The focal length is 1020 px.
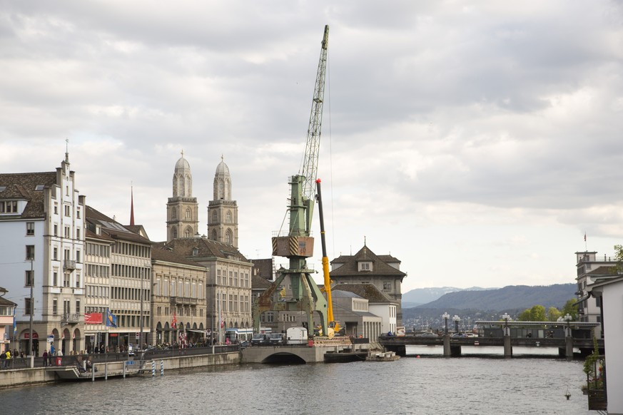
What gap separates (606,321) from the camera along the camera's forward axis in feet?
159

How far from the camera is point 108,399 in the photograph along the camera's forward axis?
7269cm

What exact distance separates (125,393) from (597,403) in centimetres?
3987

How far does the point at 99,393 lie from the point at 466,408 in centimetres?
2771

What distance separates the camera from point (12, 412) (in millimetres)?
62656

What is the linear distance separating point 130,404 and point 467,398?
83.2ft

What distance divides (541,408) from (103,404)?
2947 centimetres

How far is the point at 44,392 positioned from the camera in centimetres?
7581

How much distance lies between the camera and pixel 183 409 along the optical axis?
68062 millimetres

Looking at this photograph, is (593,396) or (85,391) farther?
(85,391)

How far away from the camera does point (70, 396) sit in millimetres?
73312

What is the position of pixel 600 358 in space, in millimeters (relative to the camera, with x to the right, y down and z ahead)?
(15670, 8183, 55031)

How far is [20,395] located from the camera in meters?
73.0

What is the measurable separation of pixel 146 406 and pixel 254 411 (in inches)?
297

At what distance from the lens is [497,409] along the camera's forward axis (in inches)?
2670

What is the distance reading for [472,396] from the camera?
7875cm

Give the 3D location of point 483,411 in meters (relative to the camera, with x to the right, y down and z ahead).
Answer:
(11.36, 13.46, 67.06)

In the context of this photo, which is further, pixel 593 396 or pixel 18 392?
pixel 18 392

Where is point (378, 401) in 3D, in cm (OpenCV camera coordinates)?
(501, 1446, 7575)

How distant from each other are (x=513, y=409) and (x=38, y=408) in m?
31.0
